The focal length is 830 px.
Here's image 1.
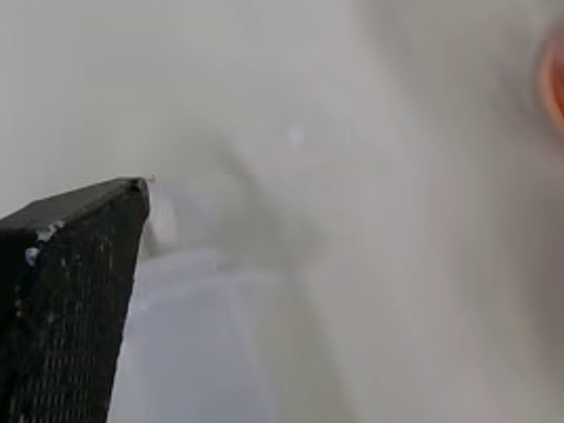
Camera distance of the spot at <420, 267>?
243 millimetres

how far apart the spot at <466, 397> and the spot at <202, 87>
123 millimetres

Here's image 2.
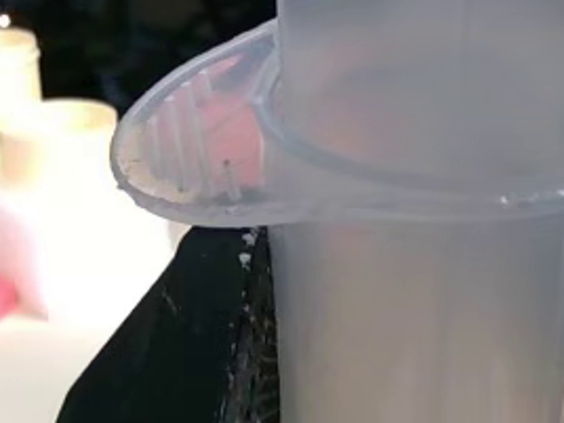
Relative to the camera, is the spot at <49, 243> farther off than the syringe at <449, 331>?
Yes

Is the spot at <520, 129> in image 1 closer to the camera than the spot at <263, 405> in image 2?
No

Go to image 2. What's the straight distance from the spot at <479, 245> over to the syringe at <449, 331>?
9 millimetres

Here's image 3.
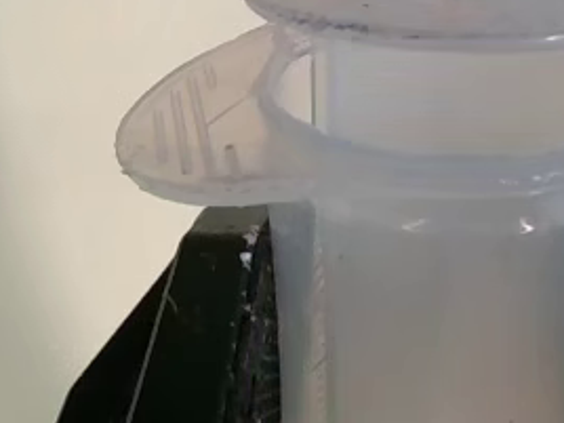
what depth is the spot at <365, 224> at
75 millimetres

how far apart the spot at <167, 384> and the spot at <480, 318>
29 millimetres

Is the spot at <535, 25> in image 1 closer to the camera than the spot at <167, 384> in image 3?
No

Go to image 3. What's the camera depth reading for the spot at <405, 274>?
76 millimetres

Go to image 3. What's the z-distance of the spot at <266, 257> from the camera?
87 millimetres

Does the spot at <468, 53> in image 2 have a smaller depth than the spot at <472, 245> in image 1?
Yes

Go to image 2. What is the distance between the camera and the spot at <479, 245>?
69 millimetres

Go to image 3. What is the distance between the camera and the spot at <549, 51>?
68 millimetres

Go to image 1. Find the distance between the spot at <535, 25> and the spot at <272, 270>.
127 millimetres

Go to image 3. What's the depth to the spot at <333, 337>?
84 millimetres

